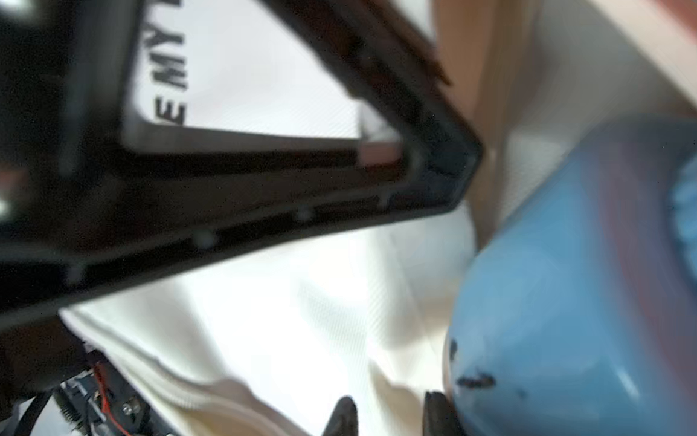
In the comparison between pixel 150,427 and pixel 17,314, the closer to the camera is pixel 17,314.
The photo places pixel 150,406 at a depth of 37.9cm.
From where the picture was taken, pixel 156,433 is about 38.3cm away.
